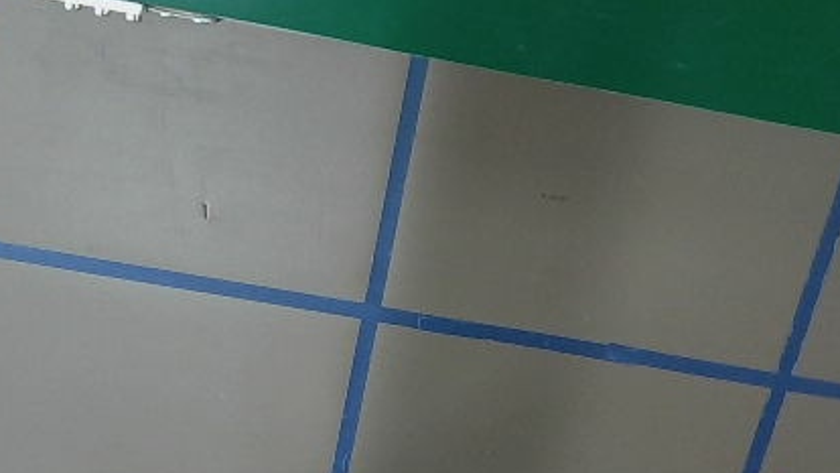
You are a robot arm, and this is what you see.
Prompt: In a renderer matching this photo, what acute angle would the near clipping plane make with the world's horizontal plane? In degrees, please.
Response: approx. 20 degrees

